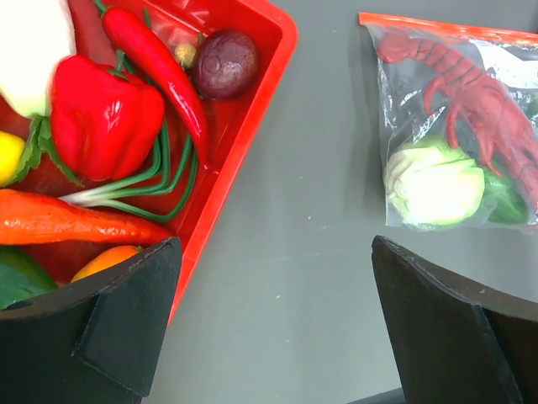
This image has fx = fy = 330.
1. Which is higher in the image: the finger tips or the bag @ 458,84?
The bag @ 458,84.
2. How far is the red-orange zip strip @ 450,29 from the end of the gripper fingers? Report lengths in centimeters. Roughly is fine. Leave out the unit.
41
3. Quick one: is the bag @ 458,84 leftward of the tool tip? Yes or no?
No.
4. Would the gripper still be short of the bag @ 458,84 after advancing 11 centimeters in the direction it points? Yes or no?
Yes.
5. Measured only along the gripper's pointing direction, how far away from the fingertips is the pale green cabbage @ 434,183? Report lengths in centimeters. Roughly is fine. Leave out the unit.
14
